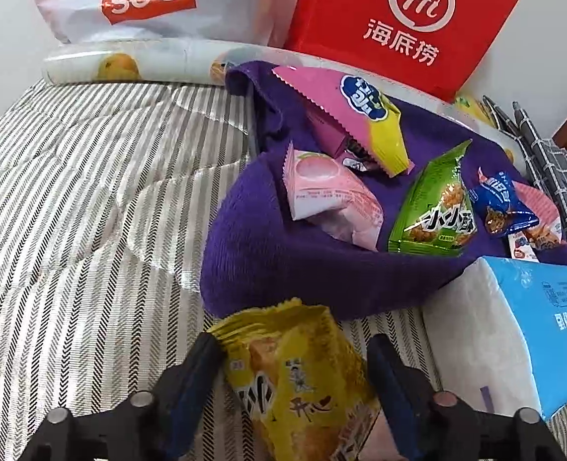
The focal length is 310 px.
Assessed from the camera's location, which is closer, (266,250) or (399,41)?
(266,250)

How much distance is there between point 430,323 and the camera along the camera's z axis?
5.96 inches

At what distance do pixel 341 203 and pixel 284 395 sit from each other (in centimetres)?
9.7

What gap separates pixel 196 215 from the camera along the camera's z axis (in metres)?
0.164

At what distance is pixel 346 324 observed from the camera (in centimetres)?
14.2

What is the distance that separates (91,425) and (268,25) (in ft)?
1.176

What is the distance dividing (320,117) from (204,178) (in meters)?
0.084

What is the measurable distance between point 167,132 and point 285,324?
0.559ft

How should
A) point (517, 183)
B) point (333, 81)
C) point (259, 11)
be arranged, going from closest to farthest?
point (333, 81) → point (517, 183) → point (259, 11)

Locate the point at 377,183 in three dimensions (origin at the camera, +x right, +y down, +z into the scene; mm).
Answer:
(70, -36, 220)

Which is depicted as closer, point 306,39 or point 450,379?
point 450,379

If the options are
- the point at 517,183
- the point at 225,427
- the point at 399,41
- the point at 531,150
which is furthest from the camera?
the point at 531,150

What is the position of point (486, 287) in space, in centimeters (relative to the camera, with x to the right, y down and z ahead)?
(9.5, 2.4, 11.8)

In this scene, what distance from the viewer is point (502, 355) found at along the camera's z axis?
0.332ft

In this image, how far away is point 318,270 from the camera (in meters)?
0.120

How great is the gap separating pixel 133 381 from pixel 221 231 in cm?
7.2

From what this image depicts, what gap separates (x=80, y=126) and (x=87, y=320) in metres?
0.162

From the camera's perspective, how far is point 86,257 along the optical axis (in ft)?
0.426

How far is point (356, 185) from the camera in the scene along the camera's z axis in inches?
6.39

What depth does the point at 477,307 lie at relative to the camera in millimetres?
122

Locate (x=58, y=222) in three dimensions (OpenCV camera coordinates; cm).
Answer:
(-12.5, -0.8, 13.7)

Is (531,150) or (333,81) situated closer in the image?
(333,81)

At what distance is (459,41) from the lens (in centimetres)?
27.7
